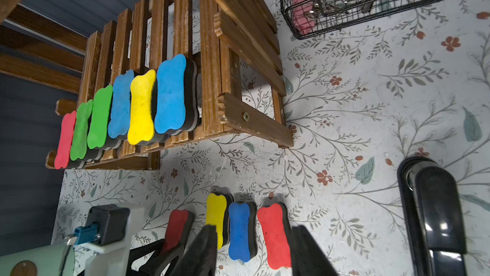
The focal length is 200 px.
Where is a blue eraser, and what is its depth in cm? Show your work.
Location: (241, 210)
Opposite edges: (229, 232), (254, 232)
Apparent size = 254 - 229 = 25 px
Real size ~ 3.6 cm
Depth = focal length * real size / apparent size = 200 * 3.6 / 25 = 28.8 cm
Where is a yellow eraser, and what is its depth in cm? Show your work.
Location: (141, 131)
Opposite edges: (141, 142), (142, 75)
Apparent size = sqrt((142 - 141)**2 + (142 - 75)**2) = 67 px
Real size ~ 6.8 cm
Depth = focal length * real size / apparent size = 200 * 6.8 / 67 = 20.3 cm
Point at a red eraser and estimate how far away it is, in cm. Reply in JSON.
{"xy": [273, 218], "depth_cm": 27.2}
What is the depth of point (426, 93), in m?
0.242
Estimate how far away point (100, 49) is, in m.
0.343
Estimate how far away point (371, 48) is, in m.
0.282
